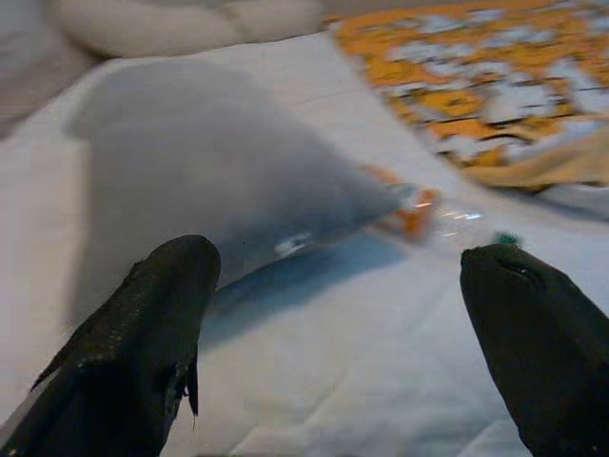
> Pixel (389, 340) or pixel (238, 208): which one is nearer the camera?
The nearer to the camera, of pixel (389, 340) and pixel (238, 208), is pixel (238, 208).
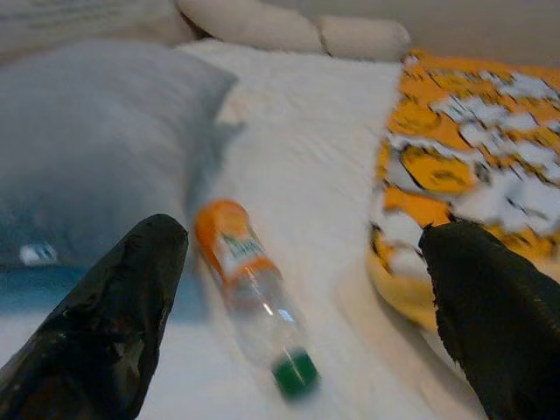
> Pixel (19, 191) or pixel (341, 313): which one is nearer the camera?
The nearer to the camera, of pixel (19, 191) and pixel (341, 313), is pixel (19, 191).
